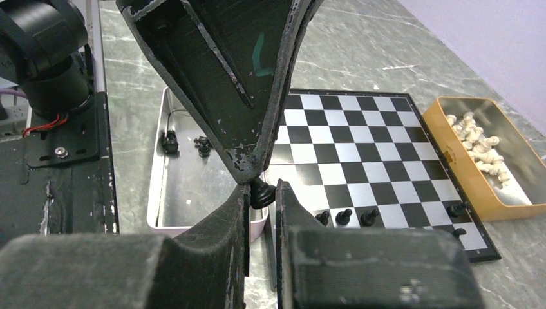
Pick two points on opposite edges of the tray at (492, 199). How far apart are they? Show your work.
Actual size ≈ 20.0 cm
Opposite edges: (457, 97), (526, 217)
Apparent size = sqrt((526 - 457)^2 + (217 - 97)^2) = 138 px
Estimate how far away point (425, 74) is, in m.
0.557
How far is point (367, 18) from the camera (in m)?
0.653
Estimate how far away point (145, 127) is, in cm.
37.2
